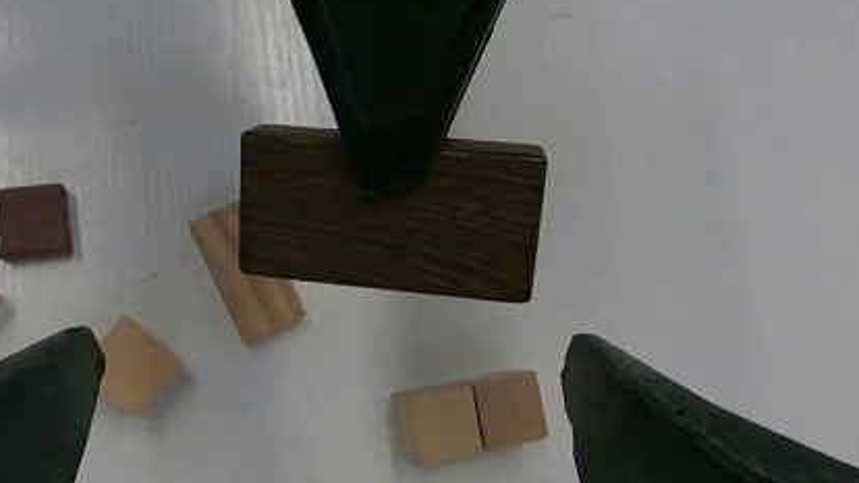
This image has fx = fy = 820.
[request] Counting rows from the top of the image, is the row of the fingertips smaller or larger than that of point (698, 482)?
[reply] The row number is smaller for the fingertips.
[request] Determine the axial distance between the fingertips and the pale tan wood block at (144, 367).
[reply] Roughly 0.093 m.
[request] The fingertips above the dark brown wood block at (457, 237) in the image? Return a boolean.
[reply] False.
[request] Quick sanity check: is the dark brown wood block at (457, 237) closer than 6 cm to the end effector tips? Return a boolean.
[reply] True
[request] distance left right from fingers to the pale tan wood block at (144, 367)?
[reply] Estimate: 0.082 m to the left.
